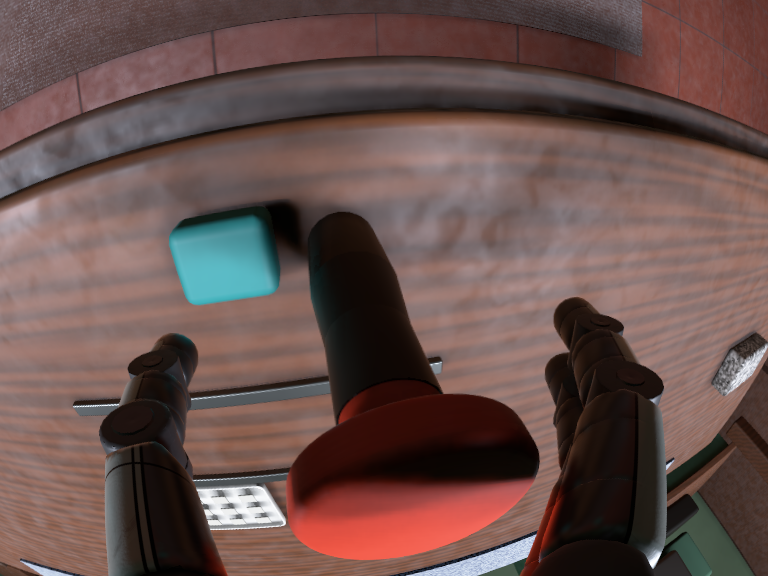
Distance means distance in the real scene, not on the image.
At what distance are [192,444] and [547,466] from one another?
18.90 inches

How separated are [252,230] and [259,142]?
0.052 meters

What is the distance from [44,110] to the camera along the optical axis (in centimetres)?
68.0

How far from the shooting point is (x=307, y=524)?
0.232 ft

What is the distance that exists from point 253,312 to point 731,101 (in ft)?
7.822

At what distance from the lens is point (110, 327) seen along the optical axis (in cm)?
21.8

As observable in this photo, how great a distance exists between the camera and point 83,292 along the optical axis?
200 millimetres

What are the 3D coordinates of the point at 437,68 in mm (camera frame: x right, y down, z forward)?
(38, -158, 229)

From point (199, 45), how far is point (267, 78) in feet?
2.820

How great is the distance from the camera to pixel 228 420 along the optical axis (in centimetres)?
28.5

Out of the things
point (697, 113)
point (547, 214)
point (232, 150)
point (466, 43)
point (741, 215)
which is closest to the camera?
point (232, 150)

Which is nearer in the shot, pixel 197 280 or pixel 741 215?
pixel 197 280

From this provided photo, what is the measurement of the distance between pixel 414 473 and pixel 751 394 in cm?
335.1

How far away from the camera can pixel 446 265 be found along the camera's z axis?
25.3cm

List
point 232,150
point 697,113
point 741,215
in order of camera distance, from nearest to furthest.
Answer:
point 232,150, point 697,113, point 741,215

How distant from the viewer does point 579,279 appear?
0.290m

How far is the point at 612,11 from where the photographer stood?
0.867m

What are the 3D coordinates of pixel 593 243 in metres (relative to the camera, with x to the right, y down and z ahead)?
(0.178, -0.038, 0.274)

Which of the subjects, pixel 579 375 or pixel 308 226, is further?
pixel 308 226

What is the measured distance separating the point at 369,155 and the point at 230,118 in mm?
105

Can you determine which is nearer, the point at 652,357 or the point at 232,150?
the point at 232,150

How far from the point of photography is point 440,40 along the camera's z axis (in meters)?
0.881

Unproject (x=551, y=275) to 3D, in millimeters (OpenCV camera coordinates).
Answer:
(138, -10, 280)
